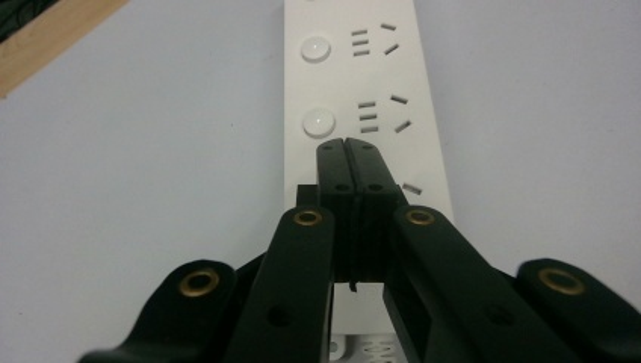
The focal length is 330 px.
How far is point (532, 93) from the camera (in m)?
0.174
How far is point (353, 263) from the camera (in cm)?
8.6
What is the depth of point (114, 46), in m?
0.257
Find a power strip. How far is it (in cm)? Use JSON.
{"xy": [357, 86], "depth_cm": 16.0}
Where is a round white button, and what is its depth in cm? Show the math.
Pixel: (319, 121)
Edges: (306, 129), (333, 116)
Apparent span = sqrt((333 - 306)**2 + (129 - 116)**2) = 30 px
Real span ~ 1.4 cm
Distance from the camera = focal length * real span / apparent span = 330 * 1.4 / 30 = 15.4 cm
